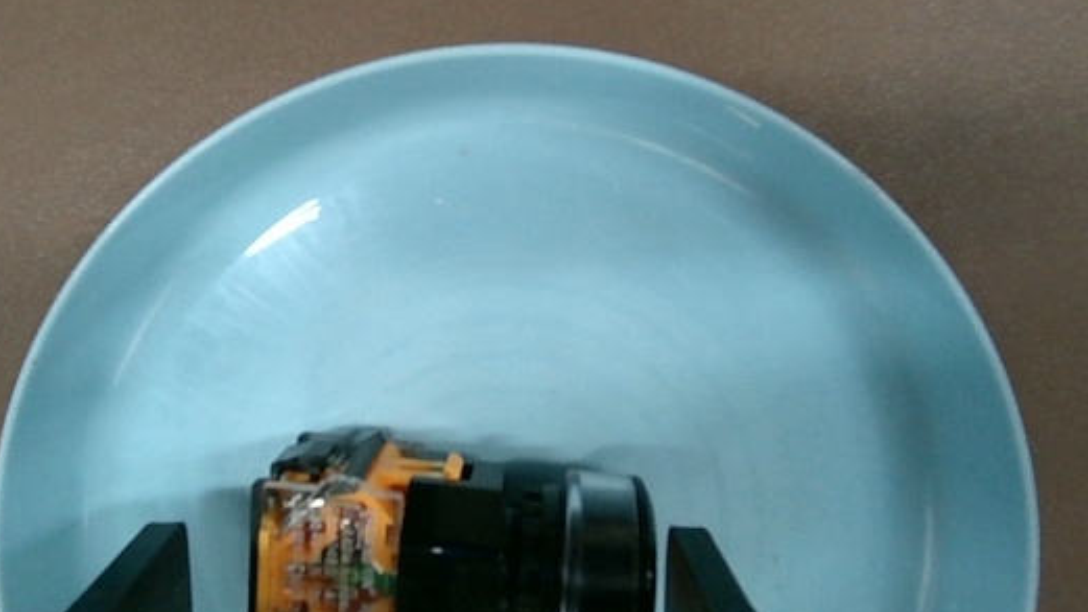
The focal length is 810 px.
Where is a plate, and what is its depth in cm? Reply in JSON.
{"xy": [502, 251], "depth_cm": 15.1}
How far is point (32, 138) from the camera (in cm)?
15.7
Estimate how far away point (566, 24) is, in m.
0.154
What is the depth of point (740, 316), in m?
0.150
